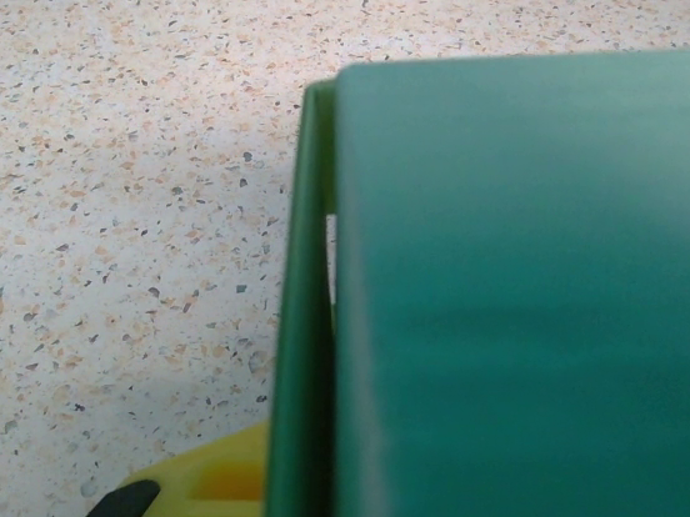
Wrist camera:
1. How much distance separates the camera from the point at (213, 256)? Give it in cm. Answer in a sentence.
The picture puts the point at (213, 256) at a depth of 14.8 centimeters.
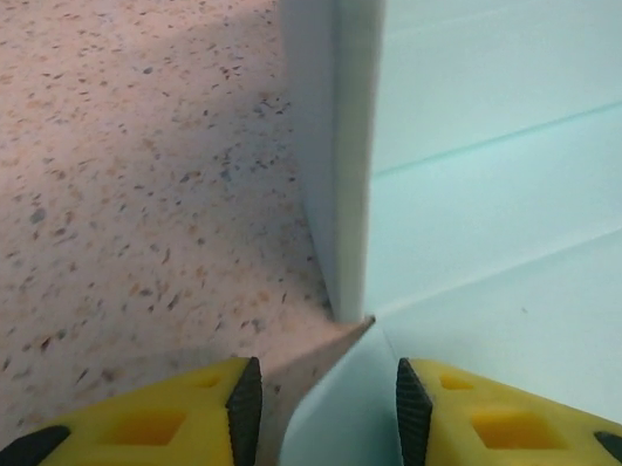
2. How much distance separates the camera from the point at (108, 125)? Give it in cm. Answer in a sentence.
The picture puts the point at (108, 125) at a depth of 14.7 centimeters.
